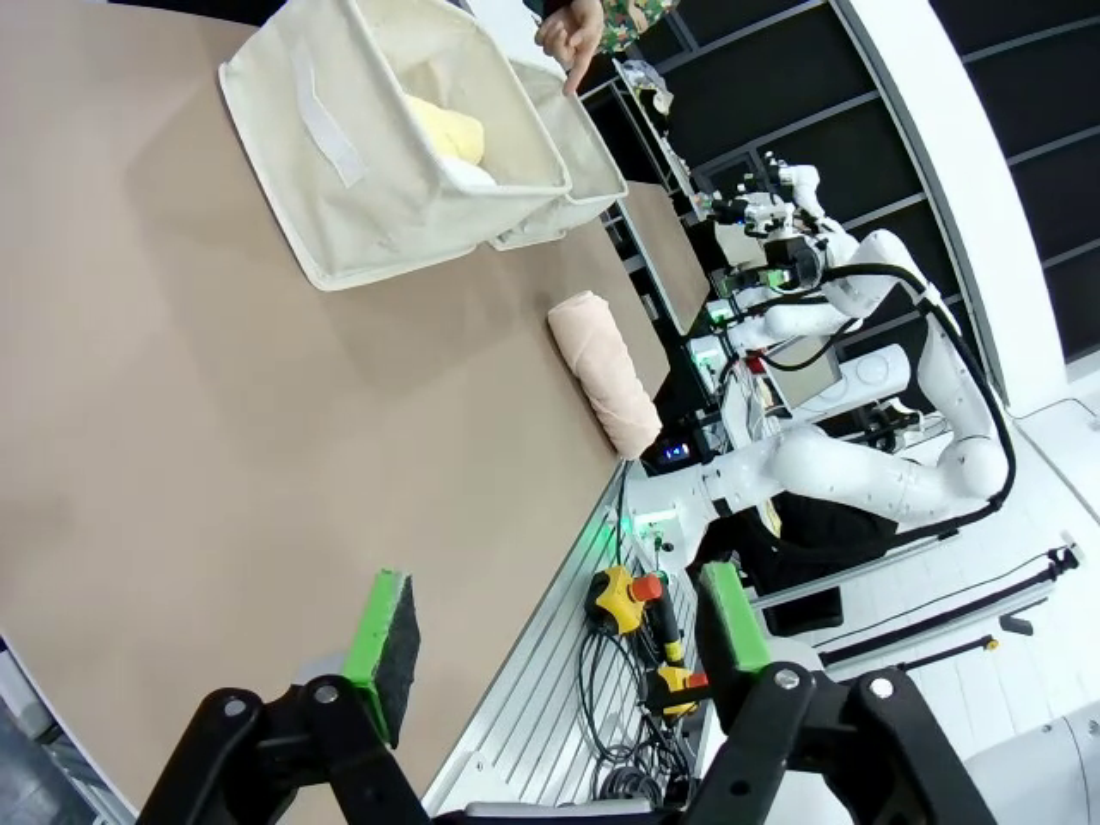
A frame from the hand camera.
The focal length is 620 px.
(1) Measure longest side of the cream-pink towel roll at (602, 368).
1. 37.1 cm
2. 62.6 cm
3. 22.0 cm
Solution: 3
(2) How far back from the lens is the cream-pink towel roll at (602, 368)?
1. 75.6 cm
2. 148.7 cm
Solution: 1
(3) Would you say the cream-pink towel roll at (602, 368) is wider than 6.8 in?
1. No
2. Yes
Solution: 1
